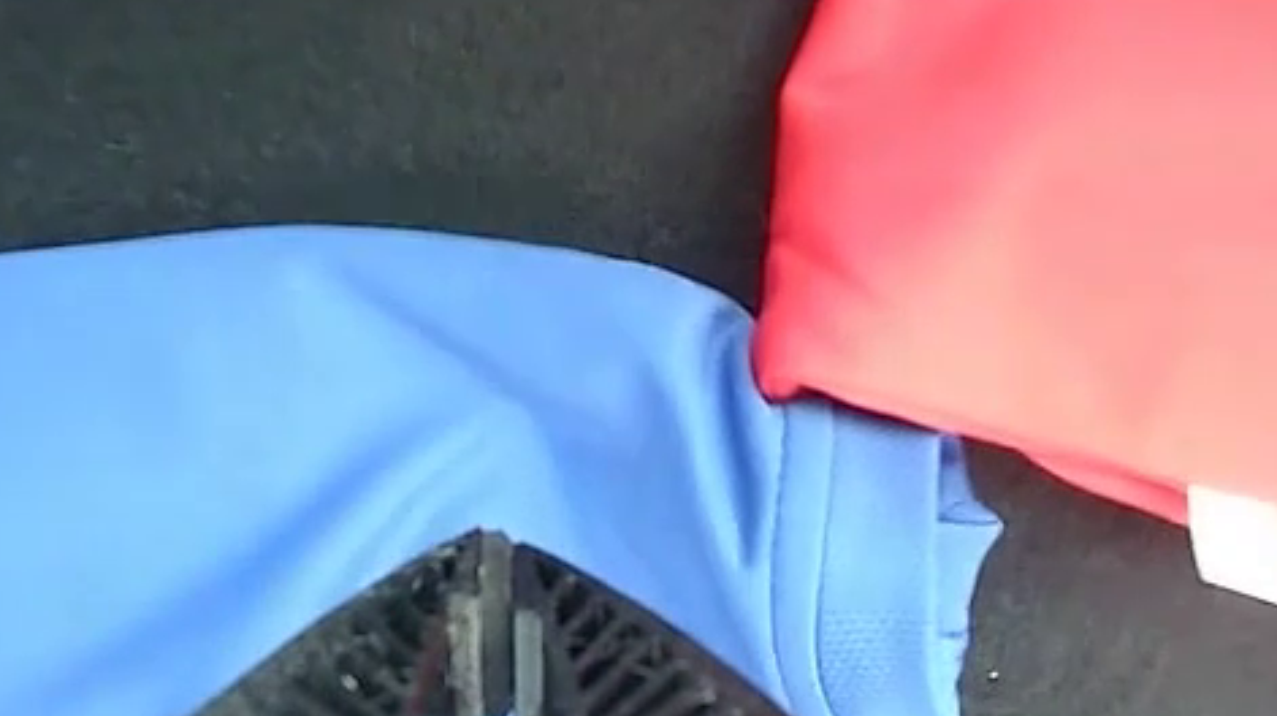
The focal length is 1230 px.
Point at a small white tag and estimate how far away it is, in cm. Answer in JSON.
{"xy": [1243, 535], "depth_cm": 19.1}
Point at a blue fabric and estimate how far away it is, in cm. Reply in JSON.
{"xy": [96, 446], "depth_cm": 20.1}
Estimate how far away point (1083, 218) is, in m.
0.191
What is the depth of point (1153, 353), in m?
0.191
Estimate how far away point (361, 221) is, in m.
0.211
